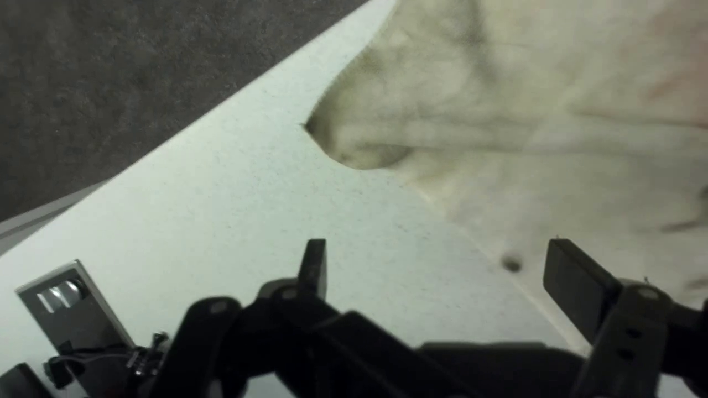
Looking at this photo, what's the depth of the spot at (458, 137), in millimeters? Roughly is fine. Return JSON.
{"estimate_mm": 285}
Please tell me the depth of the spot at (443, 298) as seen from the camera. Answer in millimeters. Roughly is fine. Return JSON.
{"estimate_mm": 349}
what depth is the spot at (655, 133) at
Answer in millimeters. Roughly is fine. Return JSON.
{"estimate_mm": 233}
